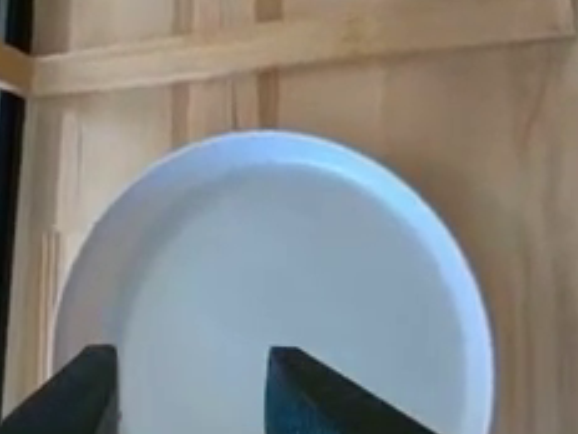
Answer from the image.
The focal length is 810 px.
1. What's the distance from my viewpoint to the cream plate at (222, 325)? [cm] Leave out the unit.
34.5
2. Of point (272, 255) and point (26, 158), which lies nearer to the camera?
point (272, 255)
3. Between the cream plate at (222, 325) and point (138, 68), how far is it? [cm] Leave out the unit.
12.8
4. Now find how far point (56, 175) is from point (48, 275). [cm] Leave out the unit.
5.0
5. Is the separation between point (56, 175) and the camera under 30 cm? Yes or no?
No.
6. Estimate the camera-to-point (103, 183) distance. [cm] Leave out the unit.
37.9
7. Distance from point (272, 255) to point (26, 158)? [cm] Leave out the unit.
14.7
